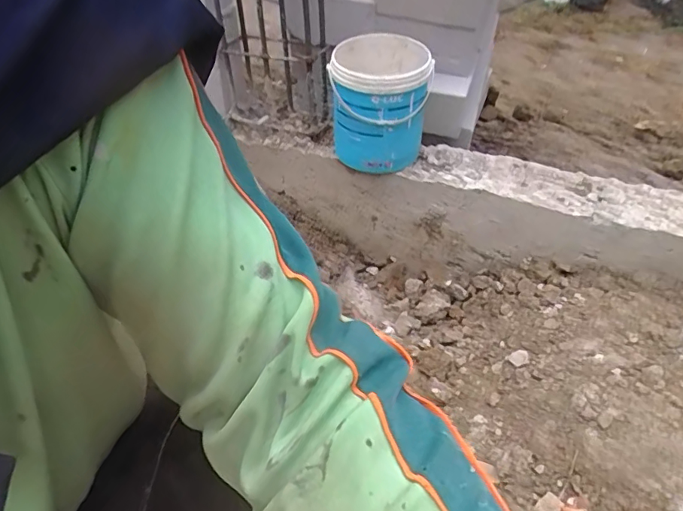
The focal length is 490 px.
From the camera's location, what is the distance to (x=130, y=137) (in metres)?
0.19

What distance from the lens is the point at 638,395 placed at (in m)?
0.72

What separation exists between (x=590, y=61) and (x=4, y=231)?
98.02 inches

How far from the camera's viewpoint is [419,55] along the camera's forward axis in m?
0.88

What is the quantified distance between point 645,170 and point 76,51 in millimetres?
1563

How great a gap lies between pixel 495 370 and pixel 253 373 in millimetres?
682

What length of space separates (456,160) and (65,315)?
2.723 feet

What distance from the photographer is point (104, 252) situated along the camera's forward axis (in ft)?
0.68

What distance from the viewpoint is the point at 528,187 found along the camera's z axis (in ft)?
2.91

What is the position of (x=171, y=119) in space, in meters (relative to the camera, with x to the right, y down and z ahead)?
(-0.072, -0.058, 0.208)

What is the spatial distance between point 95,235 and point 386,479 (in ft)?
0.52

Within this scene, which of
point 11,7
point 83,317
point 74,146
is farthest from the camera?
point 83,317

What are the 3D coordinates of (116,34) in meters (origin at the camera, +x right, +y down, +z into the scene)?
(-0.086, -0.085, 0.188)

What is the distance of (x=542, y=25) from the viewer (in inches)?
81.97

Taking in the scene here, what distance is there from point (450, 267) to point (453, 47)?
429 millimetres

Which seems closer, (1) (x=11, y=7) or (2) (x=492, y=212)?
(1) (x=11, y=7)

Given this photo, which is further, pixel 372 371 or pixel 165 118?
pixel 372 371

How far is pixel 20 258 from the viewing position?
195 mm

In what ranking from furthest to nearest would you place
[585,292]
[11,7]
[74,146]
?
1. [585,292]
2. [74,146]
3. [11,7]

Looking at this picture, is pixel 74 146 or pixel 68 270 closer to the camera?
pixel 74 146

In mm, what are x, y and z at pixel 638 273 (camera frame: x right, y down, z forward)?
(533, 32, 879)

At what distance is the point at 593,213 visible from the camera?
0.85 metres

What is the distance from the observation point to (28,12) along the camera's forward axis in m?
0.17
